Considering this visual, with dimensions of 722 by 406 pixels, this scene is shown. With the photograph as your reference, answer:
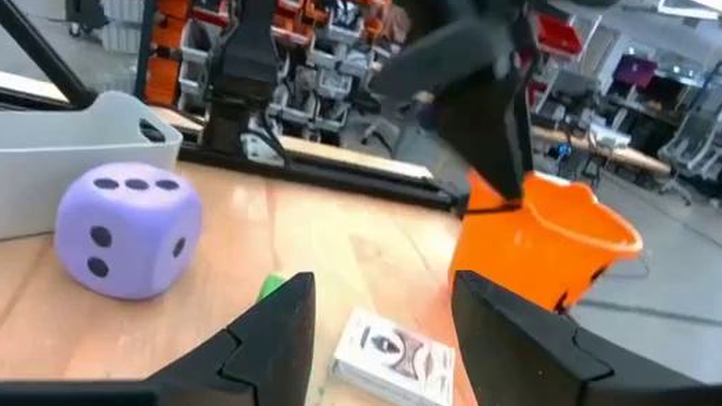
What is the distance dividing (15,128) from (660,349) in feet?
9.00

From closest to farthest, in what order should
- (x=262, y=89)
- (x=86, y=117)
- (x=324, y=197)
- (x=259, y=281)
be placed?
(x=259, y=281) < (x=86, y=117) < (x=262, y=89) < (x=324, y=197)

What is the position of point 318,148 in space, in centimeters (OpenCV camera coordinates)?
(-7.4, -9.2, 76.6)

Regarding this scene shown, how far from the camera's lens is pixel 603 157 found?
107.31 inches

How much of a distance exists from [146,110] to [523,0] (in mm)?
391

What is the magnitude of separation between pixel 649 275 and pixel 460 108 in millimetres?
3578

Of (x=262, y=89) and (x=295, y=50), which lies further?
(x=295, y=50)

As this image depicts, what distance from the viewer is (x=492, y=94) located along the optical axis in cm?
22.6

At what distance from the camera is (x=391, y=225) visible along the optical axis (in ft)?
1.95

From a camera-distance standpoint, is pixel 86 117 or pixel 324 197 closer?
pixel 86 117

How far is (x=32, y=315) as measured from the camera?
0.942 feet

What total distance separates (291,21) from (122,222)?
1944 millimetres

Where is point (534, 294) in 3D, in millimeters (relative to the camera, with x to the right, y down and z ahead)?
(156, 83, 411)

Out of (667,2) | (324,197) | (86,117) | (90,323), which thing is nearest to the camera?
(90,323)

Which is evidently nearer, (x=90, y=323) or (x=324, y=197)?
(x=90, y=323)

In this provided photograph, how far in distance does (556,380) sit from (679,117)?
19.972 ft

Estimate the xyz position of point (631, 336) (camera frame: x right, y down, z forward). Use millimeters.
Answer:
(1377, 682, 2329)

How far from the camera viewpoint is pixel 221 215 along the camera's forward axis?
478 mm

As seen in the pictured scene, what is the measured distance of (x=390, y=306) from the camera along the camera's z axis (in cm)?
43.2

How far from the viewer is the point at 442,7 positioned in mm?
241

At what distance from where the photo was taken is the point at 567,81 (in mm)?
3784

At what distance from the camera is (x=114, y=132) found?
469mm

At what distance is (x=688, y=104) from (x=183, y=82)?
5.21 meters
